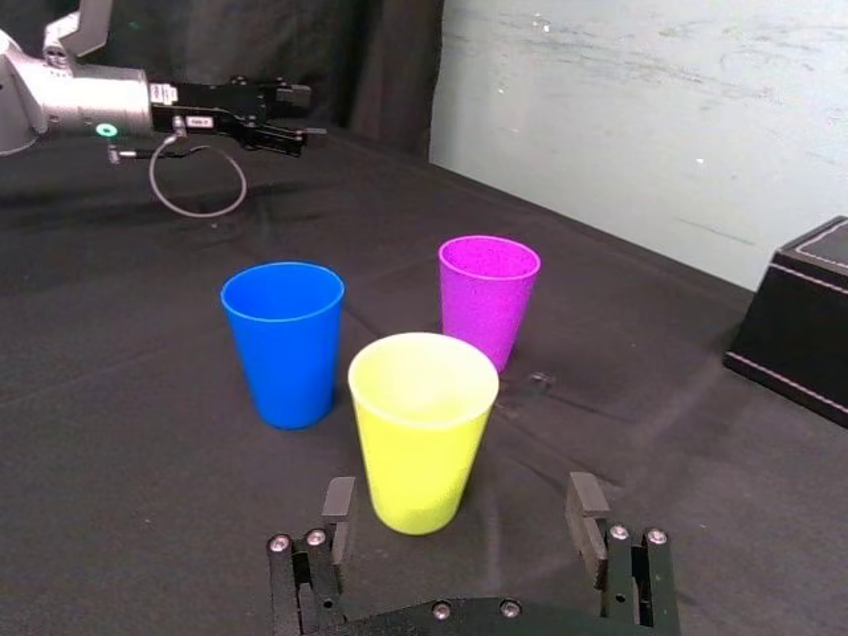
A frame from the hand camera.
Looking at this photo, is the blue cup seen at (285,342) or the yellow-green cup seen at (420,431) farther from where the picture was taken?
blue cup
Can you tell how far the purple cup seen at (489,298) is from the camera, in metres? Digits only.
0.311
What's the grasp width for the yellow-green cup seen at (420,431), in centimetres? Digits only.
5.6
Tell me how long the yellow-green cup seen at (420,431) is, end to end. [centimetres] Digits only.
9.3
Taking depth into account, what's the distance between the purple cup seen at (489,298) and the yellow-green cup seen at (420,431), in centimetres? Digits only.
13.1
